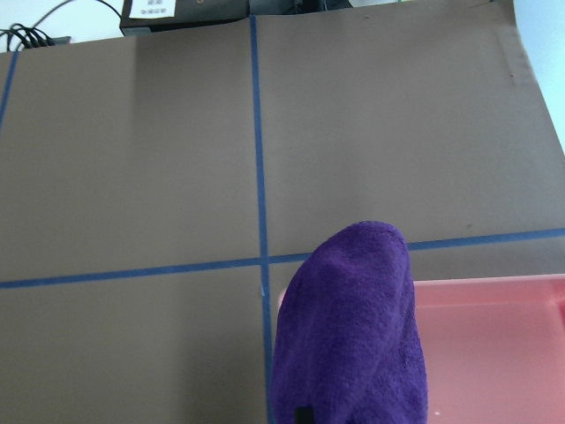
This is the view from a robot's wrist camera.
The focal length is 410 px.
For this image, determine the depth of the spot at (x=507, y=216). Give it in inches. Around 20.0in.
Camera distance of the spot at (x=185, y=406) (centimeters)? Around 46.2cm.
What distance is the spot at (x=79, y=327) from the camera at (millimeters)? Around 504mm.
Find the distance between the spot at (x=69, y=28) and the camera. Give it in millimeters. Around 755mm.
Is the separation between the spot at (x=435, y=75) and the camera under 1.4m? Yes.
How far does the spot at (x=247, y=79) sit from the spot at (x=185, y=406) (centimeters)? Around 45.2cm.
